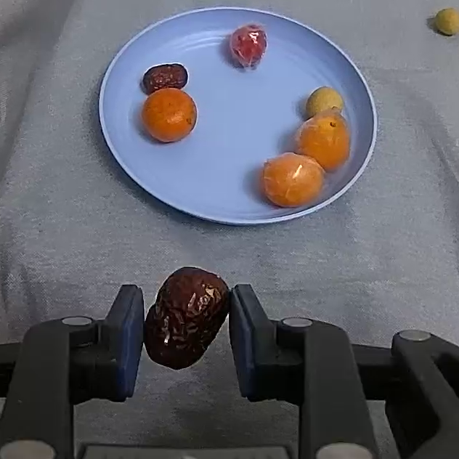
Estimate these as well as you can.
Okay, so there's the wrinkled dark red date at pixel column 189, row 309. Is the small yellow fruit at pixel column 322, row 99 closer to the camera than that, or farther?
A: closer
B: farther
B
In terms of the image's left and right, which way does the small yellow fruit at pixel column 322, row 99 go to reach the light blue plate at pixel column 250, row 112?
A: right
B: left
B
Could you check if the wrinkled dark red date is to the left or right of the small yellow fruit at pixel column 322, row 99 in this image?
A: right
B: left
B
